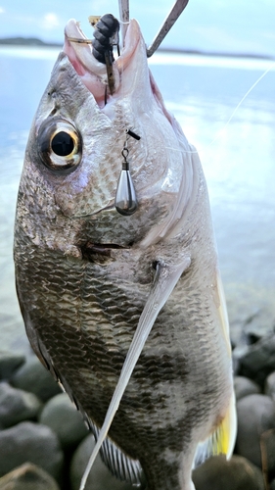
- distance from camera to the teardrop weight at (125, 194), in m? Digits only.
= 0.198
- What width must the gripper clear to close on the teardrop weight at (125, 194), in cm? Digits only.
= 0.7
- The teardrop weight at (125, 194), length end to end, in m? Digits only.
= 0.016
